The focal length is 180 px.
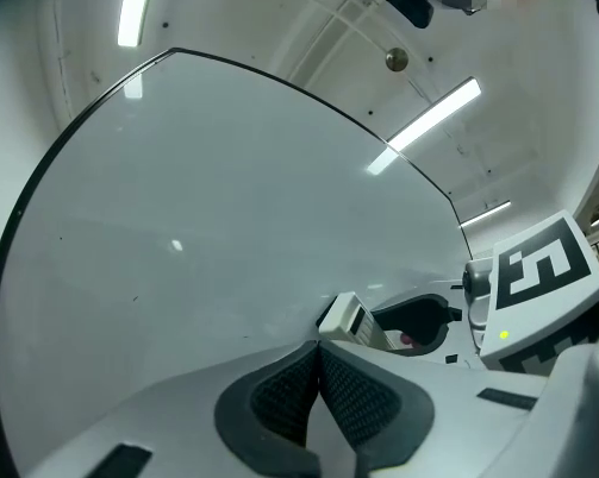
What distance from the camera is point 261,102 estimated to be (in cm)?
30.0

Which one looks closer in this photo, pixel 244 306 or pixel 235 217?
pixel 244 306

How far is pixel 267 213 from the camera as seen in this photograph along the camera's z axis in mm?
208

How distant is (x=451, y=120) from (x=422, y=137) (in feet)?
1.951

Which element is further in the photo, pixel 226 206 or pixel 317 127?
pixel 317 127

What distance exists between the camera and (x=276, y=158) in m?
0.254

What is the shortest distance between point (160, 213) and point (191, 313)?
3.88 inches

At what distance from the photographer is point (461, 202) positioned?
148.84 inches

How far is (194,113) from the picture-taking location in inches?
8.58

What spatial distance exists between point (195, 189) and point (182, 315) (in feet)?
0.415

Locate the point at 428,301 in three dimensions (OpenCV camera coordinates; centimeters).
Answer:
(12.8, 6.1, 14.7)

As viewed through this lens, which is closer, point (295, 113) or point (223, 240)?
point (223, 240)

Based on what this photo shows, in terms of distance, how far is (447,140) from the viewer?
2464 millimetres

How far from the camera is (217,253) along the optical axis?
163mm

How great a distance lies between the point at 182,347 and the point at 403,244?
0.389 metres

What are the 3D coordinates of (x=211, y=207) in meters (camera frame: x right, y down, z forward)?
(-0.092, -0.034, 0.179)

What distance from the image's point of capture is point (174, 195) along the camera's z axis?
16.4 centimetres

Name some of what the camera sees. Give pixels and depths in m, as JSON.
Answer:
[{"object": "small block", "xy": [348, 320], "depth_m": 0.154}]
